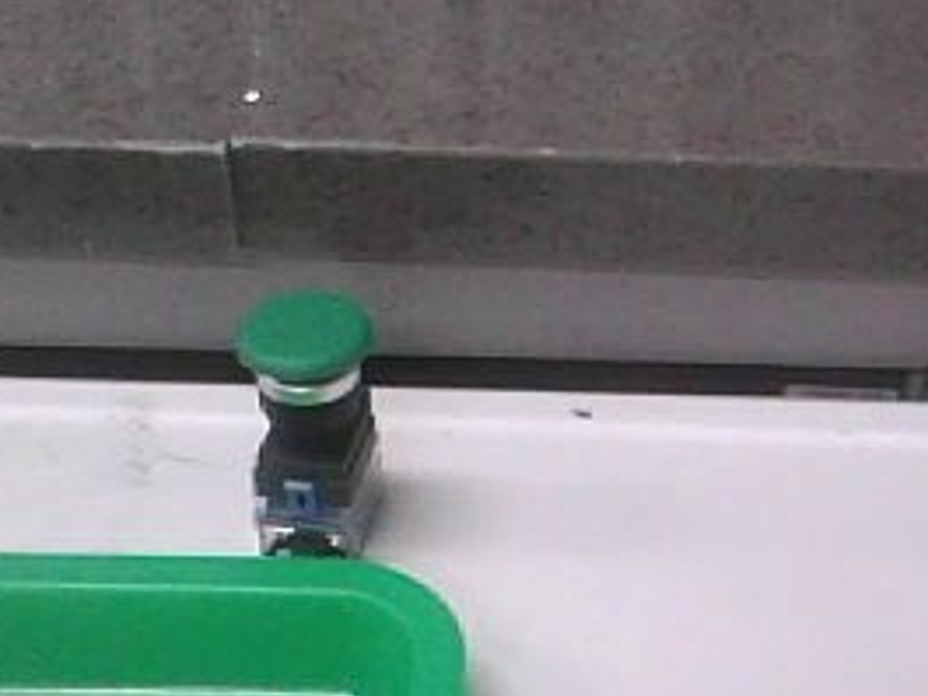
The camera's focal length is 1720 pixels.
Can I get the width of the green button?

approximately 4 cm

